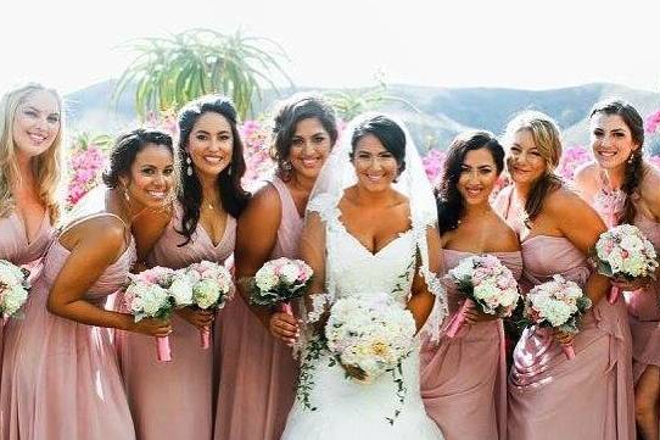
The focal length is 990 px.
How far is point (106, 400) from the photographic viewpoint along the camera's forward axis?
591 centimetres

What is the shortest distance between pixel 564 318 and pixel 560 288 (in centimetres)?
20

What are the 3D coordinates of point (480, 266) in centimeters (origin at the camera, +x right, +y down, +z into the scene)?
(92, 28, 606)

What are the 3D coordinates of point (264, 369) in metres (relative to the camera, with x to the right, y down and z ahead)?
(-0.43, 0.98, 6.49)

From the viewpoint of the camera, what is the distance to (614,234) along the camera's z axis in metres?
6.10

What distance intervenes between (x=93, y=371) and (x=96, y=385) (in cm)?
9

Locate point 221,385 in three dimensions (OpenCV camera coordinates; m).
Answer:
(-0.72, 1.09, 6.54)

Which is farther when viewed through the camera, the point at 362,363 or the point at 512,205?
the point at 512,205

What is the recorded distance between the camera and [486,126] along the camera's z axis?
2017 centimetres

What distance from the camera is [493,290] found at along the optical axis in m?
5.91

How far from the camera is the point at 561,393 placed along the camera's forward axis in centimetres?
633

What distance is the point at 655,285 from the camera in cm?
662

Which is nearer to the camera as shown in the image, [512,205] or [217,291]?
[217,291]

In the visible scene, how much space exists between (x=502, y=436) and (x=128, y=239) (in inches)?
109

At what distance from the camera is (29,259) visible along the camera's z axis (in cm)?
600

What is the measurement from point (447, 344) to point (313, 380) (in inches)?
41.7

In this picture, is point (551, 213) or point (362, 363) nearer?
point (362, 363)

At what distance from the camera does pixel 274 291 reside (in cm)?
580

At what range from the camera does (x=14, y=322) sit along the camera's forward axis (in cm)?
597

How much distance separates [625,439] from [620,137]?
197 cm

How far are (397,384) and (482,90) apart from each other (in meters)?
15.5
